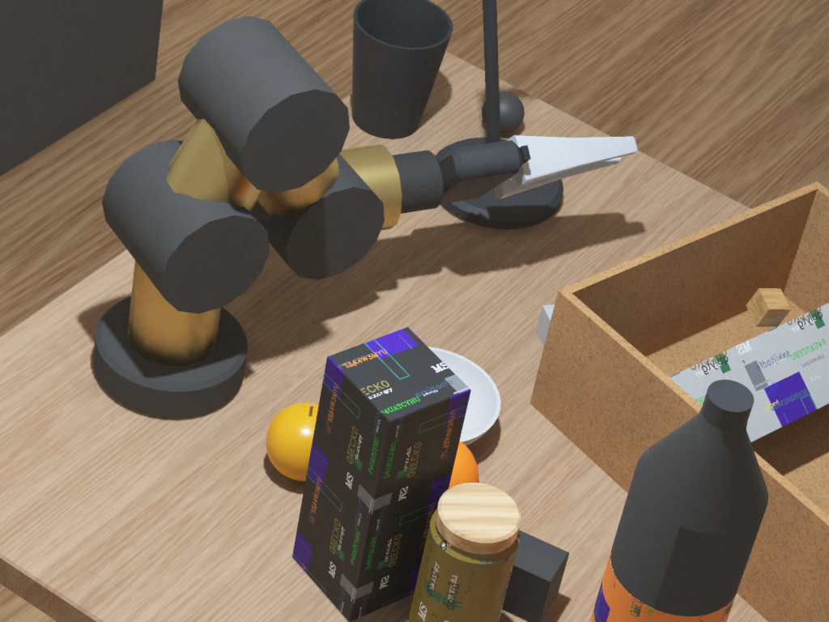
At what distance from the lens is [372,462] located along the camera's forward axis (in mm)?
1618

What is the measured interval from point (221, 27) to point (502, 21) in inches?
84.97

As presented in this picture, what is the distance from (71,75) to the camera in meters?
3.389

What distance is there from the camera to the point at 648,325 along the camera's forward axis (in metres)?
1.960

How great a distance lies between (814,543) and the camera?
5.606 feet

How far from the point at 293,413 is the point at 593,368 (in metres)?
0.239

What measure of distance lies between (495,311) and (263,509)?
0.323 meters

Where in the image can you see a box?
(377, 470)

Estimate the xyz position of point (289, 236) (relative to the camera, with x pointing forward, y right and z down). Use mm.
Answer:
(1860, -98, -58)

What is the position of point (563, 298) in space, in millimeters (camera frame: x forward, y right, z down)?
(1847, 116, -10)

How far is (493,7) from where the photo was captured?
200.0cm

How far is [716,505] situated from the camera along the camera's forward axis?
4.919ft

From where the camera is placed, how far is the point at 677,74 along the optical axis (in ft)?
12.579

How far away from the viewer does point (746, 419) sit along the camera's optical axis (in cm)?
148.7

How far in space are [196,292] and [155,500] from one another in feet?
0.521

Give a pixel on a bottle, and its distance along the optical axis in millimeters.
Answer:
[688, 519], 1502 millimeters

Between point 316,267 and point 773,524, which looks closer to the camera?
point 773,524

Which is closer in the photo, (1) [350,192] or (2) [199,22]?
(1) [350,192]
